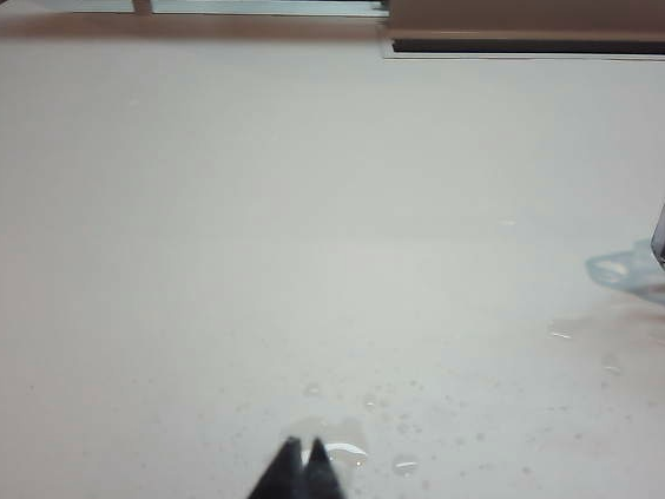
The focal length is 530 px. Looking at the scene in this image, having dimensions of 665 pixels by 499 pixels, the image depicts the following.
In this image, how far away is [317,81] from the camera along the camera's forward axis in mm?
543

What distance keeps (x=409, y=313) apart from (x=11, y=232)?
0.26 metres

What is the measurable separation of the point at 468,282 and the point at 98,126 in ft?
1.12

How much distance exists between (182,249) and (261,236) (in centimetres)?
4.8

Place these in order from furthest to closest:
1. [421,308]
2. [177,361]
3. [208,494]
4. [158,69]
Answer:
1. [158,69]
2. [421,308]
3. [177,361]
4. [208,494]

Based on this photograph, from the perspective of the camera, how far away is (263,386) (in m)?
0.25

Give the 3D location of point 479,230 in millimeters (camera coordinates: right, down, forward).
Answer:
(96, -12, 346)

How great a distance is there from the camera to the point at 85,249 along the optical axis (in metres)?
0.34

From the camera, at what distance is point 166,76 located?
0.55m

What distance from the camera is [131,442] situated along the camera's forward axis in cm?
23.2

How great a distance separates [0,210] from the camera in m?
0.37

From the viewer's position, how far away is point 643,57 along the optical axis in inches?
23.67

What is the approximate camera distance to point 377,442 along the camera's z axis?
0.751ft

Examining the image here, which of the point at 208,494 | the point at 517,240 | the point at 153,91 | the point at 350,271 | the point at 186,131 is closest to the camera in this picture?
the point at 208,494

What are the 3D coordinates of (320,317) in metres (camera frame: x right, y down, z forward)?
(-0.007, 0.037, 0.287)

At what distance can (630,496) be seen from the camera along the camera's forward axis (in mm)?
208

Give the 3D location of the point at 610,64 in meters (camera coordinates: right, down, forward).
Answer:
(0.307, -0.205, 0.580)

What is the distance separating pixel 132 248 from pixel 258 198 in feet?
0.29

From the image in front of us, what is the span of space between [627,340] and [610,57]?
45.6 centimetres

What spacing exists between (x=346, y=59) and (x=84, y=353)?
43.6cm

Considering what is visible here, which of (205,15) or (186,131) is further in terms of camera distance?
(205,15)

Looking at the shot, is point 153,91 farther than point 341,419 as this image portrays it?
Yes

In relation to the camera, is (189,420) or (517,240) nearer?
(189,420)
